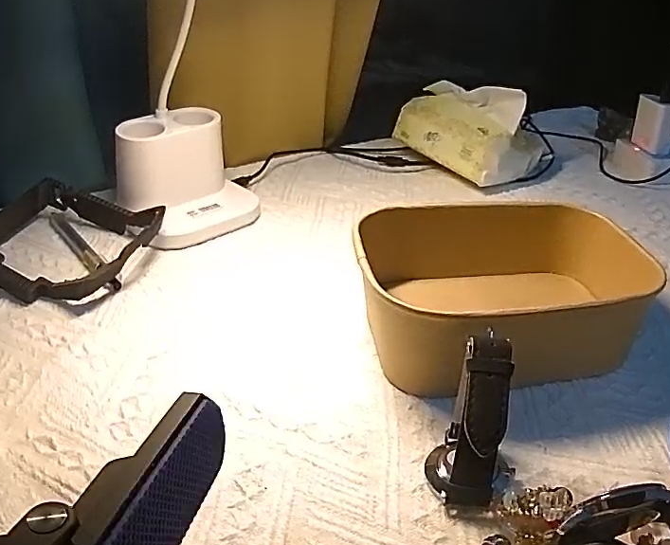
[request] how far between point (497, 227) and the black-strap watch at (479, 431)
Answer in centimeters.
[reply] 19.5 centimeters
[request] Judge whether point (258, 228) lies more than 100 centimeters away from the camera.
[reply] No
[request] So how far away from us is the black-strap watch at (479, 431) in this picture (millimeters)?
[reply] 192 millimeters
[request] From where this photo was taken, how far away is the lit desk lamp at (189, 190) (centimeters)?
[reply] 44.4 centimeters
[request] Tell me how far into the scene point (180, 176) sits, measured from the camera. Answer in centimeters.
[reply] 43.4 centimeters
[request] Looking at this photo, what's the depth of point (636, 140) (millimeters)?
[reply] 560 millimeters
